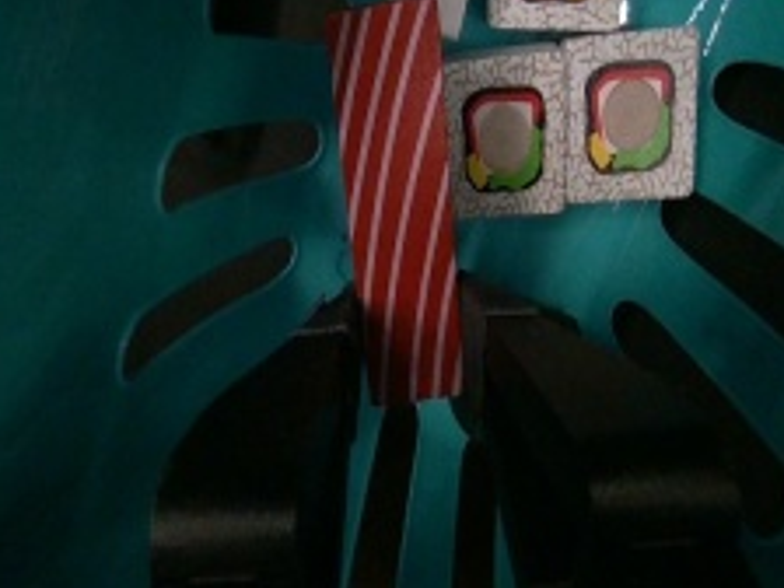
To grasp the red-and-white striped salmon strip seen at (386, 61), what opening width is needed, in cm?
2.3 cm.
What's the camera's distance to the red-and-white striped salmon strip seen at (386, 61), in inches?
4.7 in.
